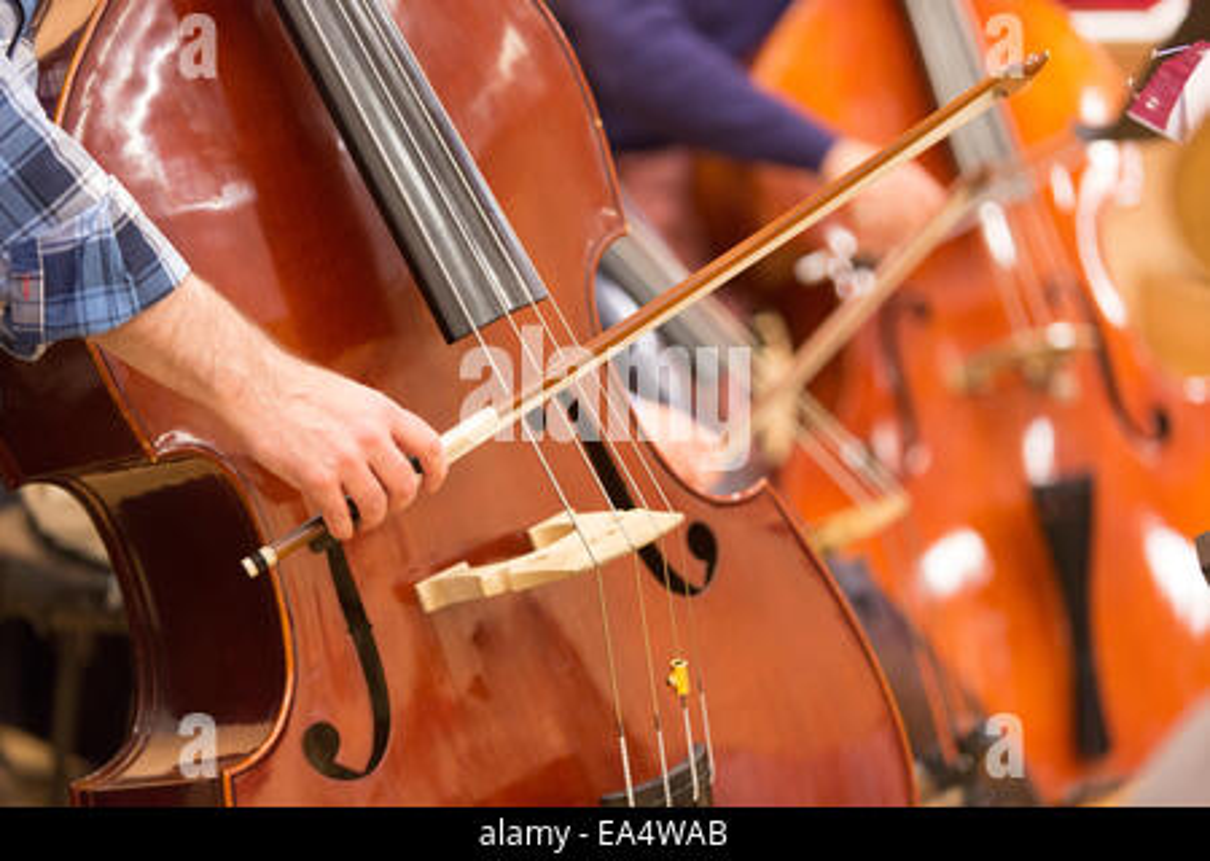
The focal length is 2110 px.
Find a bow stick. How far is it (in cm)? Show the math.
Location: (695, 281)
Endpoints: (251, 571), (1041, 55)
Span in pixels = sqrt((1041 - 251)^2 + (571 - 55)^2) = 944 px
Actual span: about 64.0 cm
Distance from the camera = focal length * actual span / span in pixels = 2110 * 64.0 / 944 = 143.1 cm
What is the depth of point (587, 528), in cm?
143.5
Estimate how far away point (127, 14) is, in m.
1.353
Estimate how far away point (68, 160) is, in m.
1.267
